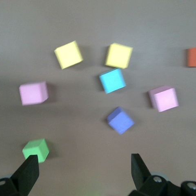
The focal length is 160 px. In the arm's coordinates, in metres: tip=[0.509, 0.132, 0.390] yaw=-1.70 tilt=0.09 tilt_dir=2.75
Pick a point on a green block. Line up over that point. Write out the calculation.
Green block: pixel (36, 149)
Where the gripper would land: (94, 92)
Offset right in the image ≈ -0.197 m
Offset up in the image ≈ -0.183 m
Image right, in the arm's axes = (cos(yaw), sin(yaw)) = (cos(-1.70), sin(-1.70)) = (-0.129, -0.992)
Image up, in the arm's axes = (-sin(yaw), cos(yaw)) = (0.992, -0.129)
Move = offset right × image right + offset up × image up = -0.197 × (-0.129, -0.992) + (-0.183) × (0.992, -0.129) = (-0.156, 0.219) m
Goal = tip + move = (0.509, 0.132) + (-0.156, 0.219) = (0.353, 0.351) m
Distance to move = √((-0.156)² + 0.219²) = 0.269 m
Lined up before moving (within 0.02 m)? 0.269 ≥ 0.02, so no
